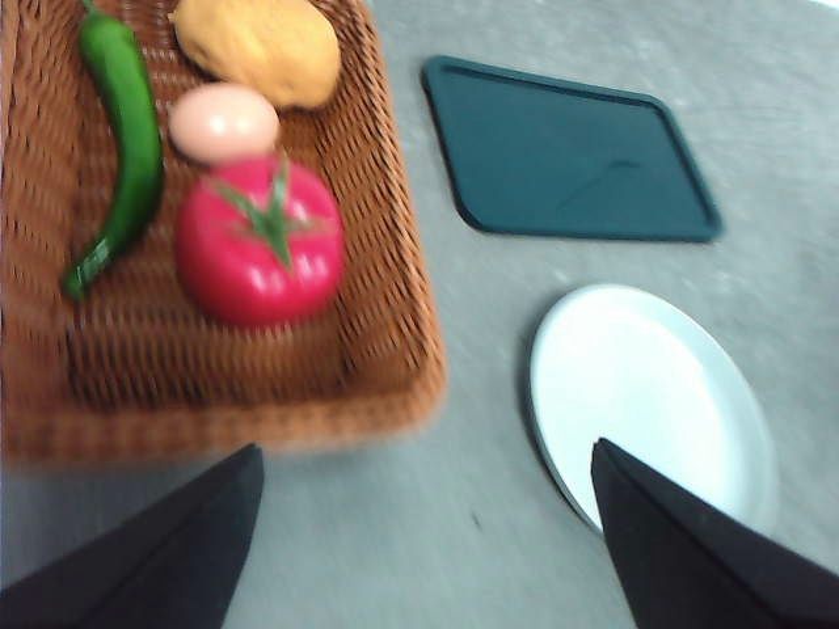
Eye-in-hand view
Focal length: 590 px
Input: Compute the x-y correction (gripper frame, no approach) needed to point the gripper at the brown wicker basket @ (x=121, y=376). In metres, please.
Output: left 0.146 and down 0.055
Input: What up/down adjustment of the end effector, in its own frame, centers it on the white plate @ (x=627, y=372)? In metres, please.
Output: down 0.113
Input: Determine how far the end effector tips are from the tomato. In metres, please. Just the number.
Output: 0.172
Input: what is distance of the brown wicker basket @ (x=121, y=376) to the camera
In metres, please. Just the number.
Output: 0.283
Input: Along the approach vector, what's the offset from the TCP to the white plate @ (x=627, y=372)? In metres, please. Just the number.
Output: 0.271
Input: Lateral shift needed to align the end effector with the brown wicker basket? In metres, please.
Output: left 0.146
